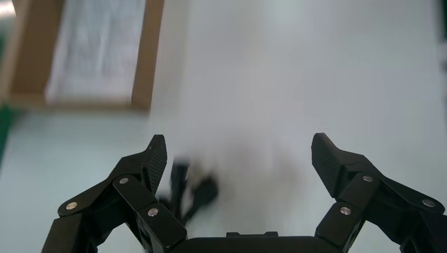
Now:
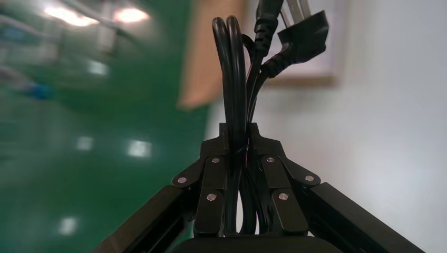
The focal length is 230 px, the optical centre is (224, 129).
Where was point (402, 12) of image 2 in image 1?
[211, 45]
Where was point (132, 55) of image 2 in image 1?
out of view
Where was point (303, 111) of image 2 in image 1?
[109, 148]
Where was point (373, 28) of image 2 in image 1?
[185, 58]
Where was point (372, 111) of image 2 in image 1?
[179, 150]
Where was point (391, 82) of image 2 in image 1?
[198, 118]
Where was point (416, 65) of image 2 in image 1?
[220, 101]
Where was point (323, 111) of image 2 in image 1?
[130, 148]
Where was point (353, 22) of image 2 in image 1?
[167, 49]
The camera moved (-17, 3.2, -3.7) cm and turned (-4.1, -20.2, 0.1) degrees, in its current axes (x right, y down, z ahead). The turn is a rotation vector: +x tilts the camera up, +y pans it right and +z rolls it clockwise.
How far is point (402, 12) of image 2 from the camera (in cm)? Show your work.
Same point in image 1: (211, 45)
Lens distortion: small
With the camera's turn undone = (211, 45) rotated by (4.1, 20.2, -0.1) degrees = (295, 21)
Disparity in x = 295 - 402 = -107 px
Pixels from centre = 295 - 224 = 71 px
Depth = (focal length × move right - pixels from centre × move ahead) / disparity = (230 × (-17) - 71 × (-3.7)) / (-107) = (-3910 - (-262.7)) / (-107) = -3647.3 / (-107) = 34.1 cm
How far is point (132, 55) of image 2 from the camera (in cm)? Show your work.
Same point in image 1: out of view, so can't triangulate
Depth by eye ≈ 147.5 cm
